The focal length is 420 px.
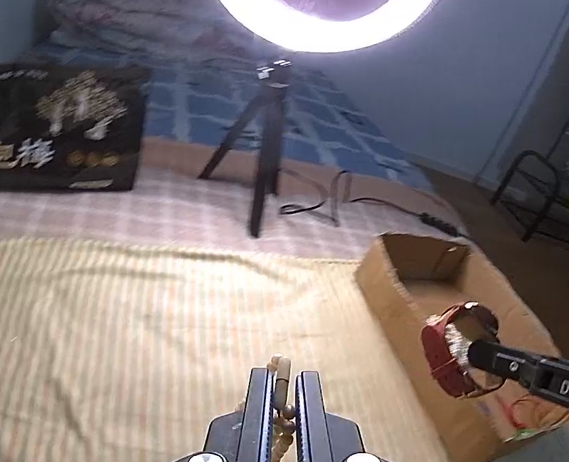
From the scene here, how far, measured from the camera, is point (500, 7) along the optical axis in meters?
1.62

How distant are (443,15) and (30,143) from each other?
1.82m

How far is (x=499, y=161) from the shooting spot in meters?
2.16

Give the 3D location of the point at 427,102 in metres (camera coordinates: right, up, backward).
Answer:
(0.692, 0.640, -1.895)

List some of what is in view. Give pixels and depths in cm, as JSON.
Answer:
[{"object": "watch", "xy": [456, 354], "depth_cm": 21.6}, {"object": "box", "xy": [408, 272], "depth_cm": 49.5}, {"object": "striped cover", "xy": [8, 356], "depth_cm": 25.0}, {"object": "black printed bag", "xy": [45, 126], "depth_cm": 39.0}, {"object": "black tripod", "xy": [262, 167], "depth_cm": 48.0}]

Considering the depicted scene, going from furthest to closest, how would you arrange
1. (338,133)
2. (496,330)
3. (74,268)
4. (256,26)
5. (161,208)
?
1. (338,133)
2. (161,208)
3. (256,26)
4. (74,268)
5. (496,330)

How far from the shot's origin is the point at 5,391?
22.8 cm

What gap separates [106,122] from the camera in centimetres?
42.2

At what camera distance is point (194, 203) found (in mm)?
497

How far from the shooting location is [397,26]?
1.396ft

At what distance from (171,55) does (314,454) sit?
46.67 inches

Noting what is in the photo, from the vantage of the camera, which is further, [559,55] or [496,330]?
[559,55]

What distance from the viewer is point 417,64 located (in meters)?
1.77

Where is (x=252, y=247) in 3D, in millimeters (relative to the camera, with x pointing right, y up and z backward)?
(-35, -18, -462)

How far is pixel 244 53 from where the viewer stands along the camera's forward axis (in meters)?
1.14

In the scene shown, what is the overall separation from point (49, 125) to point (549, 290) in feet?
5.78

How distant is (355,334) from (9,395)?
0.31 metres

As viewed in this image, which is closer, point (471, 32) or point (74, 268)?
point (74, 268)
